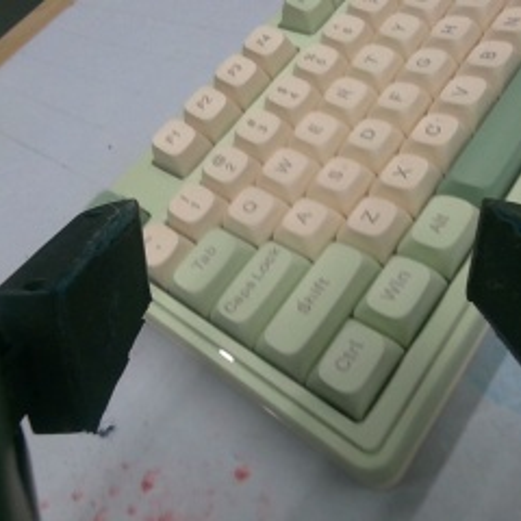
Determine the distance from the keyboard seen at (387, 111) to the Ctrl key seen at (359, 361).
89 millimeters
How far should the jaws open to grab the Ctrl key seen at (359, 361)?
16 millimeters
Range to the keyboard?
161 millimeters
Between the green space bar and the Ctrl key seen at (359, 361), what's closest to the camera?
The Ctrl key
